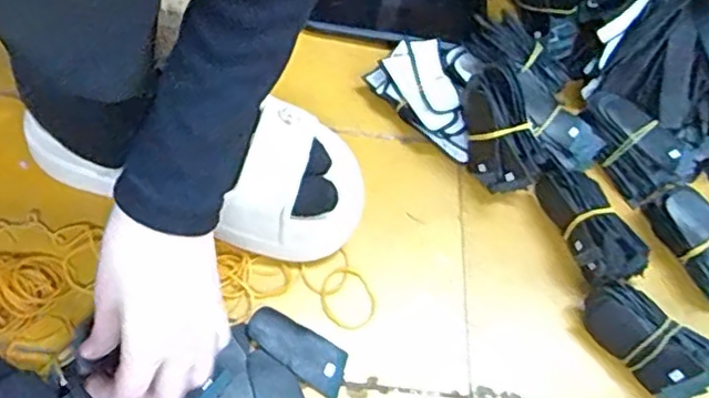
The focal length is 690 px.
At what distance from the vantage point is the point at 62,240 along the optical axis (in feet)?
1.52

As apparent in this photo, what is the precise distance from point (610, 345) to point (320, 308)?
0.20 m

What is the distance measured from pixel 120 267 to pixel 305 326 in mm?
163

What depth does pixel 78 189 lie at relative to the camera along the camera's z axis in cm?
48.3

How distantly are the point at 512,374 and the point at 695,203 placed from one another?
188 millimetres

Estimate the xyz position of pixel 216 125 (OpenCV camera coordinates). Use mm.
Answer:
(-70, -37, 341)

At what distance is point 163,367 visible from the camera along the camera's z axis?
1.178 ft

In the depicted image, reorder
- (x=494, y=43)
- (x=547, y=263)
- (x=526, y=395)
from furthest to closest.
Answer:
(x=494, y=43) → (x=547, y=263) → (x=526, y=395)

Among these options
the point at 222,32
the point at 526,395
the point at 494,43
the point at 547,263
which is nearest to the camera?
the point at 222,32

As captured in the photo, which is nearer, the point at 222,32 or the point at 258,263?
the point at 222,32

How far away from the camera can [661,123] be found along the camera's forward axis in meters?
0.57

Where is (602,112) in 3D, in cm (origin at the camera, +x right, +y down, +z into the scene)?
(18.8, -6.7, 56.6)

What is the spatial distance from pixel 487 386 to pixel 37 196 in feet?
1.13

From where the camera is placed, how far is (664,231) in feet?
1.77

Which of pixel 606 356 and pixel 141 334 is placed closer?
pixel 141 334

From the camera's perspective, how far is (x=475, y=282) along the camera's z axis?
51.1 centimetres

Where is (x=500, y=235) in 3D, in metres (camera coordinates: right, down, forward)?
(0.106, 0.027, 0.532)

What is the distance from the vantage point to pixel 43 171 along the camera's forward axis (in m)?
0.48

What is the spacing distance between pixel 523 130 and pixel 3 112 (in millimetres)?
394

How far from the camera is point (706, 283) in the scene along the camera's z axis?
525mm

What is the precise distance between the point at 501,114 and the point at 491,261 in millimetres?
106

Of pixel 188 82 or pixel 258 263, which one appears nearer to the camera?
pixel 188 82

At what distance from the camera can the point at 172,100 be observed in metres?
0.32
